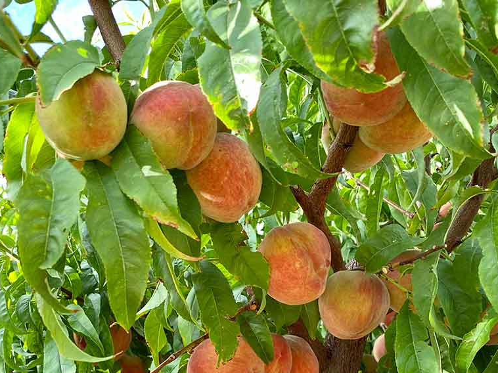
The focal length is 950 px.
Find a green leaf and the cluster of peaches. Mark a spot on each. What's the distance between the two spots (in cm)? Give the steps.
Green leaf: at (117, 242), depth: about 70.8 cm
Cluster of peaches: at (166, 133), depth: about 75.5 cm
Difference in the image plane: about 9.1 cm
Depth difference = 75.5 - 70.8 = 4.7 cm
Straight-line distance = sqrt(difference in the image plane^2 + depth difference^2) = sqrt(9.1^2 + 4.7^2) = 10.2 cm
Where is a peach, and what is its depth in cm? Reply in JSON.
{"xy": [368, 102], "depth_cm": 79.9}
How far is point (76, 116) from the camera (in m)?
0.721
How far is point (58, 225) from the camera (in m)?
0.687
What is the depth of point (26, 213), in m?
0.690
